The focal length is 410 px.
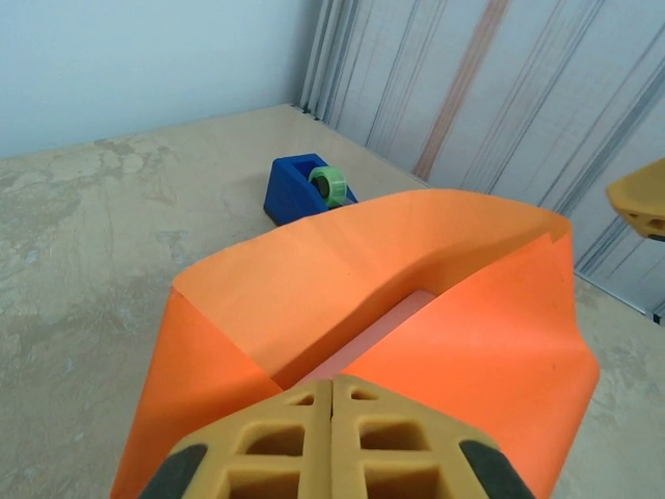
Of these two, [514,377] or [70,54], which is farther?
[70,54]

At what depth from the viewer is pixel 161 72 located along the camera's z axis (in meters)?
0.565

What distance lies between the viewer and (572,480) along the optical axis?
306mm

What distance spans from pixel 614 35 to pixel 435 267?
0.524 meters

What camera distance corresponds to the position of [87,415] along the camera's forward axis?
253 mm

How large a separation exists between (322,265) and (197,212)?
0.329 metres

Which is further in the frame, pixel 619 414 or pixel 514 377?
pixel 619 414

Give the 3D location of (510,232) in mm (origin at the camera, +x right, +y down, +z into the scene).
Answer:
(74, -6, 163)

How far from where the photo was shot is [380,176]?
1.987 feet

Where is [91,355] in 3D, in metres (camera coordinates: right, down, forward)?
(-0.167, 0.077, 0.284)

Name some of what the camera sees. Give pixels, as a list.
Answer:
- gift box [390, 324]

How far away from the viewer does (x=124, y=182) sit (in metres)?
0.440

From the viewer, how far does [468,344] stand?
4.99 inches

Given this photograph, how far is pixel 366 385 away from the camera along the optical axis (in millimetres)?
85

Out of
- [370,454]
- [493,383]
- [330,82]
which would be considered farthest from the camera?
[330,82]

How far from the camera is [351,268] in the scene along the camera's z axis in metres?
0.145

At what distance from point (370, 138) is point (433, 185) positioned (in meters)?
0.147

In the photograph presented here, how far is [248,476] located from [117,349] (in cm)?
27.5
